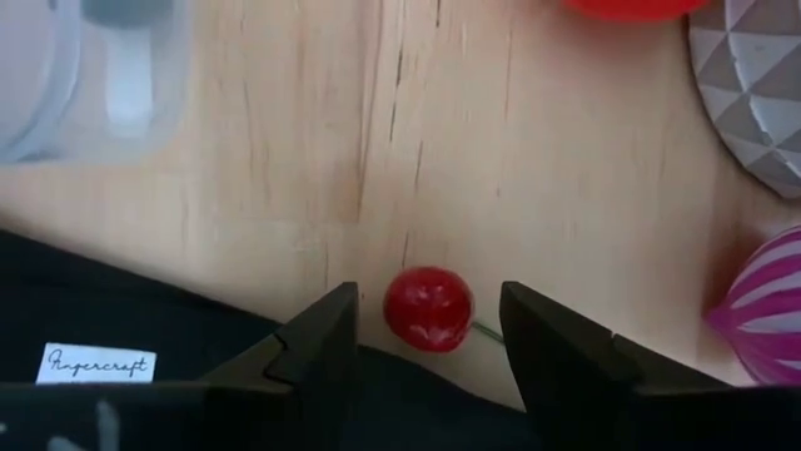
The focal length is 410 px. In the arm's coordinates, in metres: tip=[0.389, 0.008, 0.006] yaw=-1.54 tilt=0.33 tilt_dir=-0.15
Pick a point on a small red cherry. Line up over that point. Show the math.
Small red cherry: pixel (427, 308)
Spot straight below the gripper: (436, 300)
Offset right in the image ≈ -0.003 m
Offset up in the image ≈ -0.002 m
Image right, in the arm's axes = (cos(yaw), sin(yaw)) = (cos(-1.54), sin(-1.54)) = (0.031, -1.000)
Image up, in the arm's axes = (-sin(yaw), cos(yaw)) = (1.000, 0.031)
Move = offset right · image right + offset up · image up = -0.003 · (0.031, -1.000) + (-0.002) · (1.000, 0.031) = (-0.002, 0.003) m
Goal = tip + move = (0.389, 0.008) + (-0.002, 0.003) = (0.387, 0.011) m
Length of the move = √((-0.002)² + 0.003²) = 0.004 m
Lined up already (within 0.02 m)? 0.004 < 0.02, so yes
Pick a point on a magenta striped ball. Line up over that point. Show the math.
Magenta striped ball: pixel (764, 301)
Spot straight below the gripper: (436, 300)
Offset right in the image ≈ 0.084 m
Offset up in the image ≈ 0.001 m
Image right, in the arm's axes = (cos(yaw), sin(yaw)) = (cos(-1.54), sin(-1.54)) = (0.031, -1.000)
Image up, in the arm's axes = (-sin(yaw), cos(yaw)) = (1.000, 0.031)
Move = offset right · image right + offset up · image up = 0.084 · (0.031, -1.000) + 0.001 · (1.000, 0.031) = (0.004, -0.084) m
Goal = tip + move = (0.389, 0.008) + (0.004, -0.084) = (0.393, -0.076) m
Length of the move = √(0.004² + (-0.084)²) = 0.084 m
Lined up already (within 0.02 m)? 0.084 ≥ 0.02, so no
